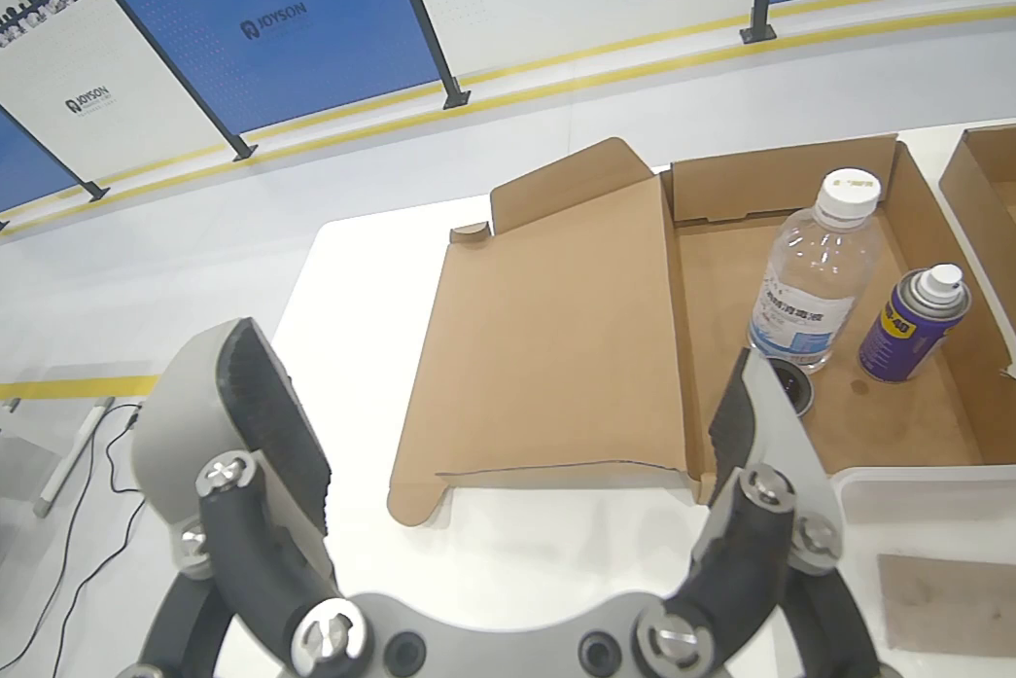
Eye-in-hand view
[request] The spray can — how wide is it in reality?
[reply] ~1.7 inches
